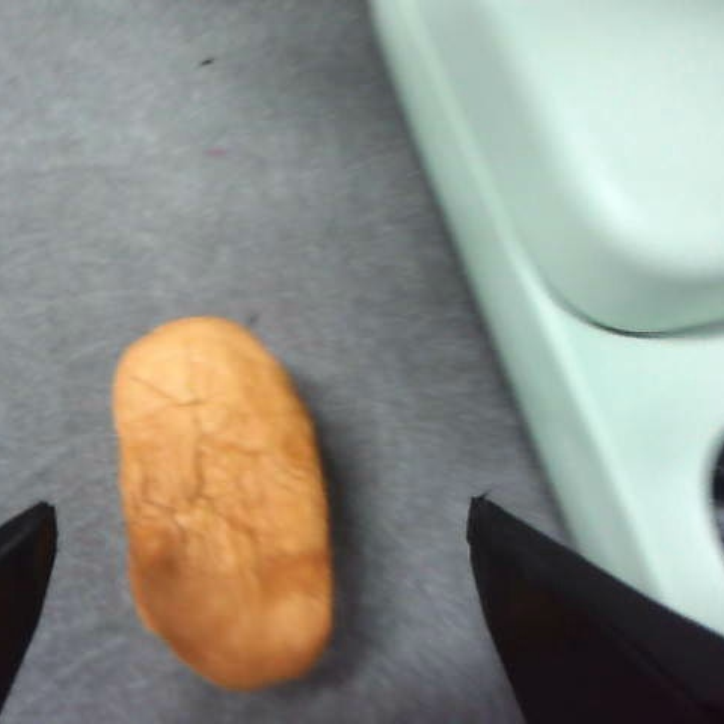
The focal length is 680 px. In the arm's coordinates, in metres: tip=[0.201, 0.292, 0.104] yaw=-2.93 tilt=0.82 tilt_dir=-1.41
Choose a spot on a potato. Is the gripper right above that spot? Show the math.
Potato: at (225, 498)
Where the gripper would land: (256, 555)
Gap right in the image ≈ -0.008 m
Gap up in the image ≈ 0.012 m
Image right, in the arm's axes = (cos(yaw), sin(yaw)) = (cos(-2.93), sin(-2.93)) = (-0.978, -0.210)
Image up, in the arm's axes = (-sin(yaw), cos(yaw)) = (0.210, -0.978)
Move = gap right × image right + gap up × image up = -0.008 × (-0.978, -0.210) + 0.012 × (0.210, -0.978) = (0.010, -0.010) m
New position = tip + move = (0.201, 0.292) + (0.010, -0.010) = (0.211, 0.282) m
Length of the move = √(0.010² + (-0.010)²) = 0.014 m
Lined up (within 0.02 m)? 0.014 < 0.02, so yes
